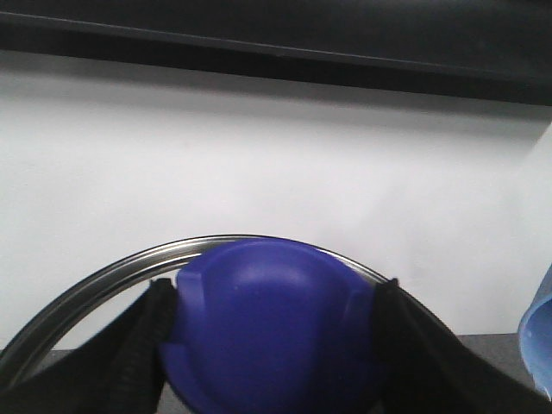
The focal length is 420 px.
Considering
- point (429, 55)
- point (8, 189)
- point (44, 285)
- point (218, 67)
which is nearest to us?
point (218, 67)

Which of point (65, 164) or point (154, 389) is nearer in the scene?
point (154, 389)

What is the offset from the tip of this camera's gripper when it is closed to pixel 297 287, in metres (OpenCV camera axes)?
(0.007, -0.005, 0.005)

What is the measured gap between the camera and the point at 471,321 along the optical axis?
0.528 meters

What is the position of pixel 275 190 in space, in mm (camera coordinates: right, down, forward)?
(-1, 0, 406)

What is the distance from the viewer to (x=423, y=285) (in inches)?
19.24

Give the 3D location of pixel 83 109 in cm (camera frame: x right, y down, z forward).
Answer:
(-15.5, -6.4, 34.3)

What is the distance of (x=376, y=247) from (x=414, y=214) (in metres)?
0.052

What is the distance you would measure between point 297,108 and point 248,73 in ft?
0.280

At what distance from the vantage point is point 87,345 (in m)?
0.079

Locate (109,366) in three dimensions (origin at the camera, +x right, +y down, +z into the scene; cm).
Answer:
(-2.8, 2.9, 7.2)

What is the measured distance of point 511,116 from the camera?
0.421 meters

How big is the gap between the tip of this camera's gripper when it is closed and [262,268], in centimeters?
1.3

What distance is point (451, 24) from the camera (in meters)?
0.333

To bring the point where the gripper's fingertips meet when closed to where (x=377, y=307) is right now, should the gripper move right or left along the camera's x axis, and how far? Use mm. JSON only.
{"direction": "right", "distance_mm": 23}

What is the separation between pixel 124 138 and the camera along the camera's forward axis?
35.9 cm

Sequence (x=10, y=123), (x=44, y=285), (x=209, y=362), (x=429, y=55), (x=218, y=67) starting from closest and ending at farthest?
(x=209, y=362)
(x=218, y=67)
(x=429, y=55)
(x=10, y=123)
(x=44, y=285)

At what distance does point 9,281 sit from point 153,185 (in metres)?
0.164

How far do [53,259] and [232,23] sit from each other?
27.1 centimetres

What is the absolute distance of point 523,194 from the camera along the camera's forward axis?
1.514 ft

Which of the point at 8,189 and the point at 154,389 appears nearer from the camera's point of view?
the point at 154,389

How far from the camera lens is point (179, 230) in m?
0.405

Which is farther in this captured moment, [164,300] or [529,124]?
[529,124]

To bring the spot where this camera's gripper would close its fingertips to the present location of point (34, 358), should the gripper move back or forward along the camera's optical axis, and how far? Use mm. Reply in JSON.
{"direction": "forward", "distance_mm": 28}

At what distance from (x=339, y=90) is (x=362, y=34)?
7.5 cm

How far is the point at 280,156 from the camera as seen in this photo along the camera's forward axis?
1.288 ft

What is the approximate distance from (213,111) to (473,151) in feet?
0.854
